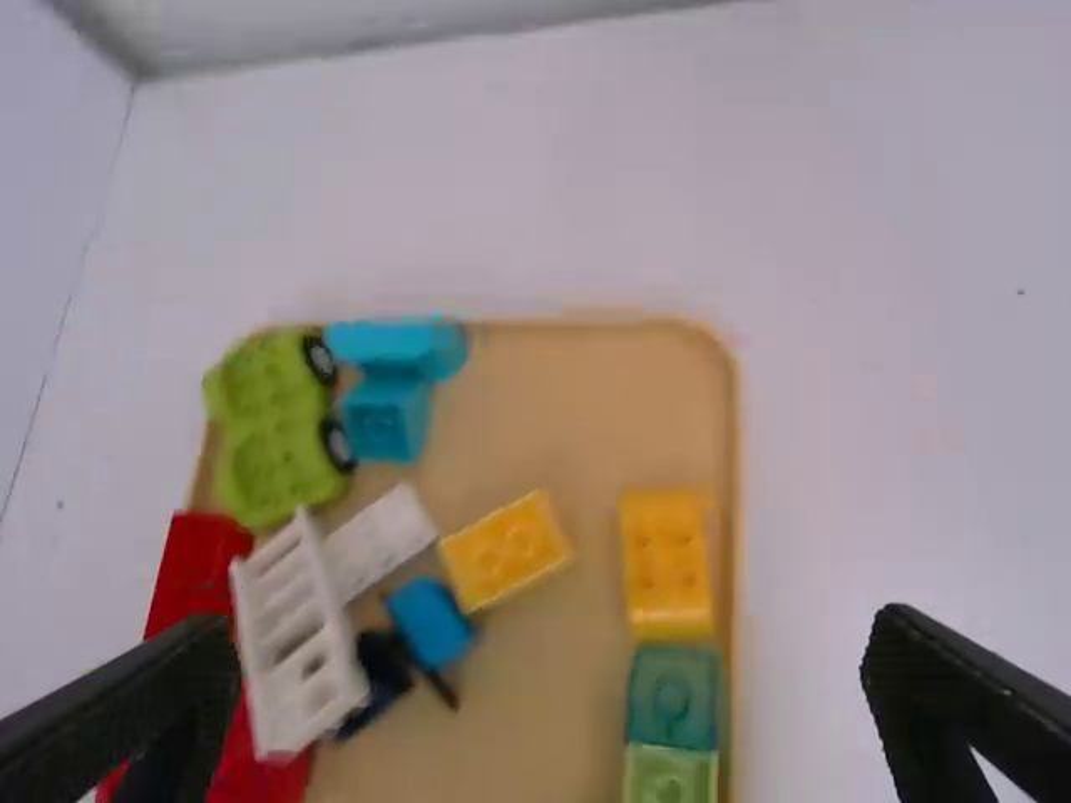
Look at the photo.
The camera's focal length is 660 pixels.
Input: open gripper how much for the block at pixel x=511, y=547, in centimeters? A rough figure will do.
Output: 3 centimeters
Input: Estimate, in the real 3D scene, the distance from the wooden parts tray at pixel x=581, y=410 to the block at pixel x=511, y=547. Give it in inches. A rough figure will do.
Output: 3 inches
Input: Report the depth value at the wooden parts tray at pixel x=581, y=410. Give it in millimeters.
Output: 308 millimeters
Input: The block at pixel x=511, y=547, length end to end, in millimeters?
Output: 49 millimeters
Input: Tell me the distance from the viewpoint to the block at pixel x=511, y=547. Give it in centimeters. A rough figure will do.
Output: 27 centimeters
